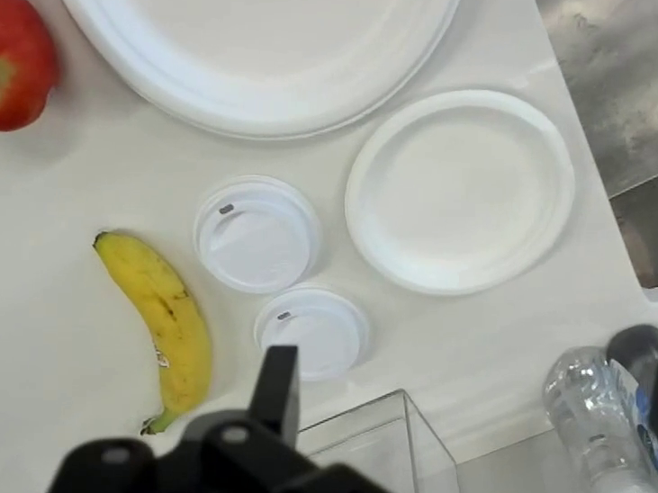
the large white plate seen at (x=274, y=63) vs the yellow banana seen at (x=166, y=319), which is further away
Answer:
yellow banana
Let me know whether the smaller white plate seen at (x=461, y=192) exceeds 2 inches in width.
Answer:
Yes
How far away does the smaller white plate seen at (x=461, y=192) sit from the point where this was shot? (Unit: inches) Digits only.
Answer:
17.4
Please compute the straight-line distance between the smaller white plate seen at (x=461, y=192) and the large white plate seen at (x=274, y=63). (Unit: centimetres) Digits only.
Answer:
14.6
